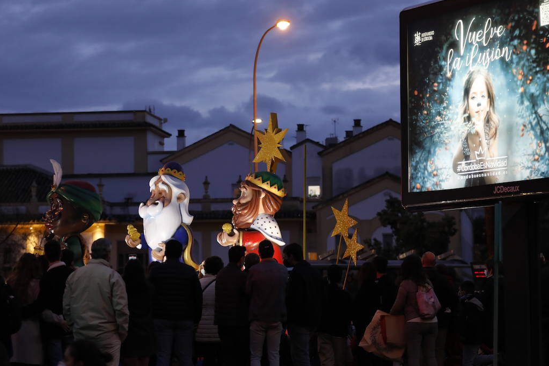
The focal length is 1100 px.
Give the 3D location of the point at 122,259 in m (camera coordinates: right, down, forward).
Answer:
(-9.31, 4.67, 67.32)

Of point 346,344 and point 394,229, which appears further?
point 394,229

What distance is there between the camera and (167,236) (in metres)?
20.0

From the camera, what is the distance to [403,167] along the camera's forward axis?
49.9 ft

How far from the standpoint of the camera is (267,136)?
2052 centimetres

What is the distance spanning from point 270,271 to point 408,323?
5.99 ft

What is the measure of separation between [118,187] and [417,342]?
6608 cm

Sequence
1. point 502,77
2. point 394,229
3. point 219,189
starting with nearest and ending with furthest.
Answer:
point 502,77, point 394,229, point 219,189

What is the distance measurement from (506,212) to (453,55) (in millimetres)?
2216

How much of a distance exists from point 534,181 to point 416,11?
128 inches

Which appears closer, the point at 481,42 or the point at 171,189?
the point at 481,42

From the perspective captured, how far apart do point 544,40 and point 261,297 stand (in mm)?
4727

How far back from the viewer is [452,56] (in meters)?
14.7

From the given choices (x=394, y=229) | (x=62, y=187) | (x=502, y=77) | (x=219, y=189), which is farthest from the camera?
(x=219, y=189)

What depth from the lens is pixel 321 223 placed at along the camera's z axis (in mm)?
64854

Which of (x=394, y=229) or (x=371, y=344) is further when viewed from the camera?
(x=394, y=229)

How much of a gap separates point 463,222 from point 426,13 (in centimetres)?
5067

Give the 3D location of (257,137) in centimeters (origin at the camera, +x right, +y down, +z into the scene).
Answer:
(-36, -95, 2296)

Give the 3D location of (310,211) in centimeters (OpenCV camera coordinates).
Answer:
(226, 177, 6861)

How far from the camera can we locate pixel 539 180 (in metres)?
13.3

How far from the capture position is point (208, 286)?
14.5 metres

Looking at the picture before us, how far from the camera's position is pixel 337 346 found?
15047mm

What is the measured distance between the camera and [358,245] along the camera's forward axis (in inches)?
832
